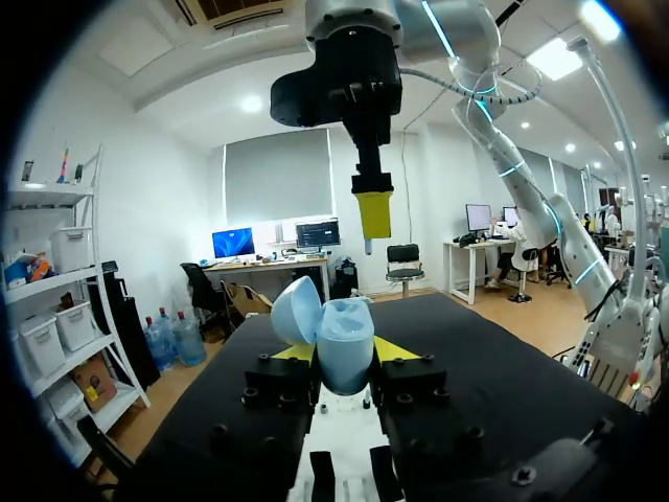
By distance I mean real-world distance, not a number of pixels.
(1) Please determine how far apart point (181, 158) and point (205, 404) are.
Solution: About 116.1 inches
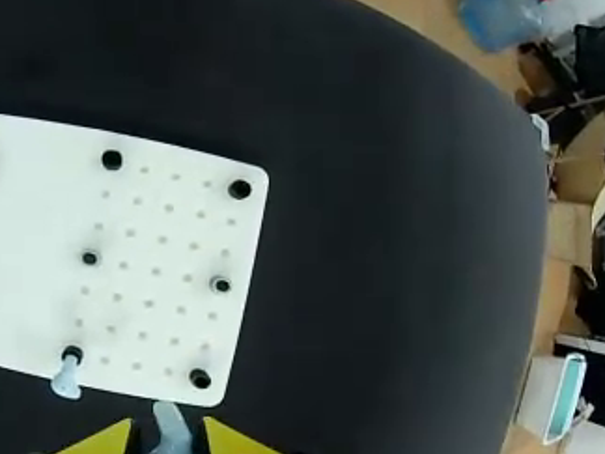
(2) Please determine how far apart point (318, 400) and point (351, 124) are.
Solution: About 8.1 inches
